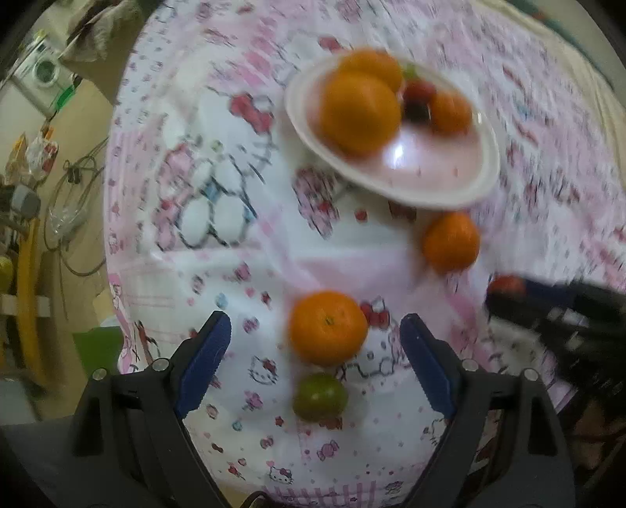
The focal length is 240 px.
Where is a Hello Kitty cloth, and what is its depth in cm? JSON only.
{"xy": [222, 214], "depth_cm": 14.4}
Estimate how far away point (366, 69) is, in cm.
15.5
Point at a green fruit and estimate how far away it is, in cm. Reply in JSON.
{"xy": [320, 397], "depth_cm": 11.5}
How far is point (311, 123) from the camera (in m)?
0.167
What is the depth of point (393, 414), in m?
0.126
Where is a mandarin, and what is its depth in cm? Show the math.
Position in the image: (327, 321)
Opposite edges: (293, 347), (360, 308)
Size in the image = sqrt((360 - 293)^2 + (347 - 308)^2) = 78 px
True size ≈ 4.3 cm
Depth = focal length * true size / size in the image = 240 * 4.3 / 78 = 13.2 cm
